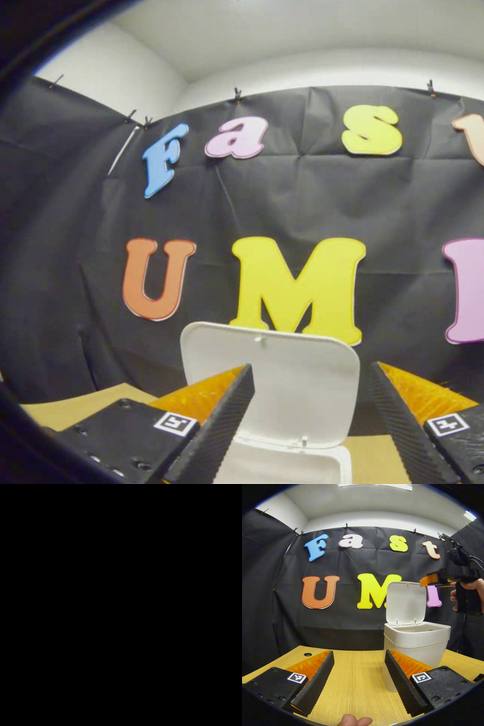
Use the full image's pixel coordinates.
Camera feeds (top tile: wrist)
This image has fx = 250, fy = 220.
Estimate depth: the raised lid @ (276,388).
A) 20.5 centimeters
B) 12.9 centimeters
A
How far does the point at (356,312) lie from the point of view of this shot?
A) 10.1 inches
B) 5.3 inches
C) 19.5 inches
C
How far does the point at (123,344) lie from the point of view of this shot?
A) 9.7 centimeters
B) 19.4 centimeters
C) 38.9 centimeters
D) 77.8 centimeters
D
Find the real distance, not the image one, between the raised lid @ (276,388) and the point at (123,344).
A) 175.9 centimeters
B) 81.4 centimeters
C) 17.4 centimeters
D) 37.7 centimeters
B
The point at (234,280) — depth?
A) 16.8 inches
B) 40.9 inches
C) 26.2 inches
C
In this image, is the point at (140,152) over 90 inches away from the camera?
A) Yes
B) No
B
